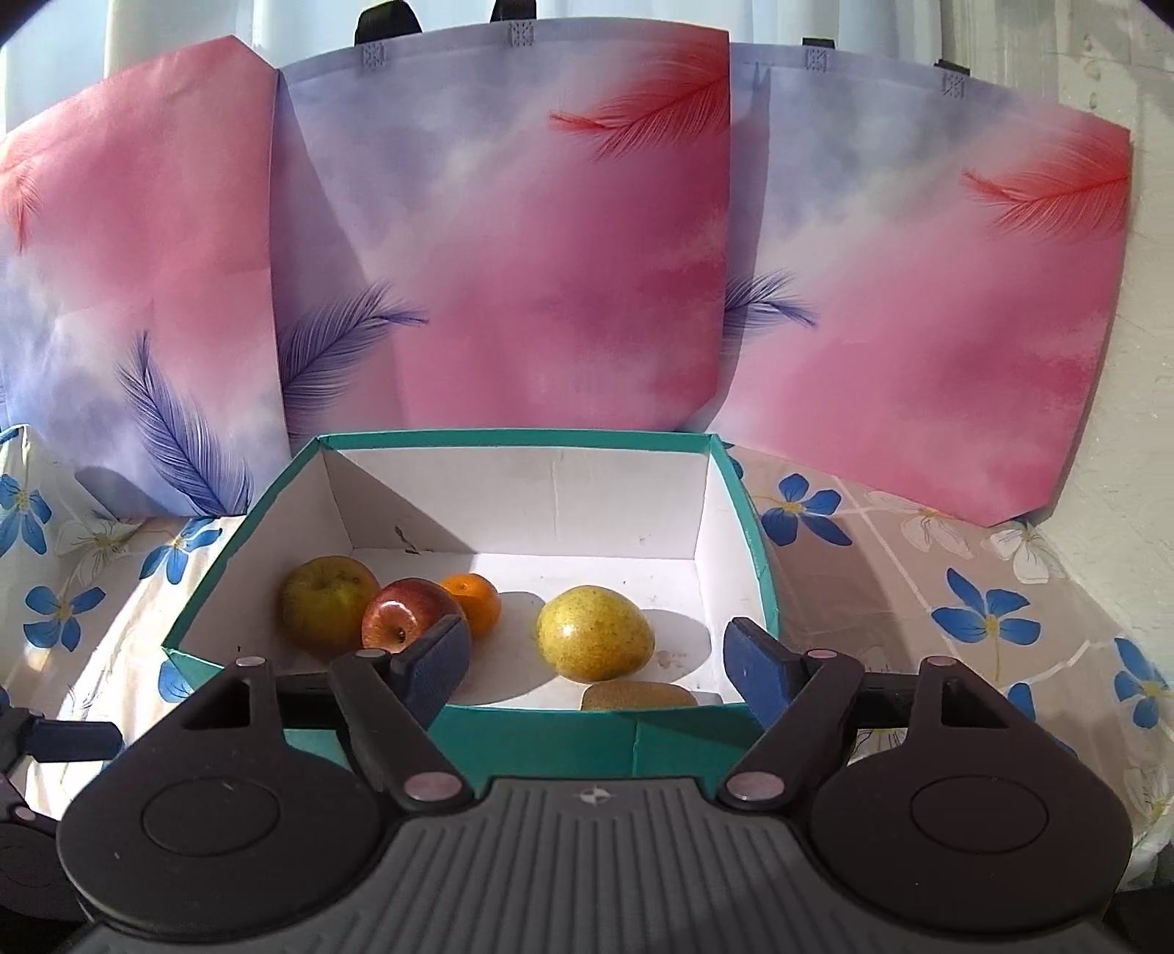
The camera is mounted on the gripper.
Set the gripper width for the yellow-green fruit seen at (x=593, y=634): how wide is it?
About 2.5 inches
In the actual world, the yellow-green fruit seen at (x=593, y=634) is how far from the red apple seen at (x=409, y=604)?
About 4.0 inches
